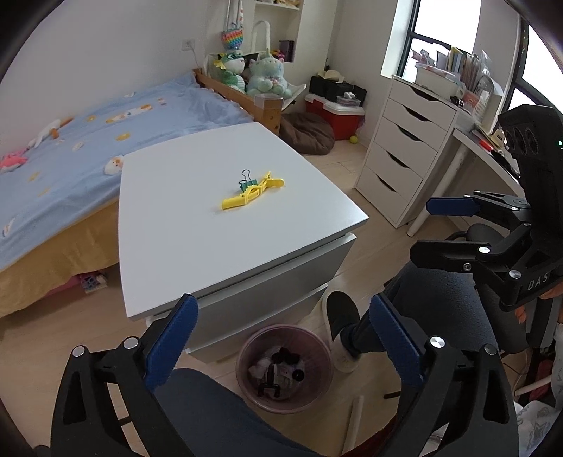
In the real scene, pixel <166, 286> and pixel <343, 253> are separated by 0.29 m, point to point.
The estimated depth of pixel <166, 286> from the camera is 0.21 m.
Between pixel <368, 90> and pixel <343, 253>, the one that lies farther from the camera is pixel <368, 90>.
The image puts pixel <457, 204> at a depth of 0.16 m.
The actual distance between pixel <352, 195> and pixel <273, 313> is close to 0.91 m.
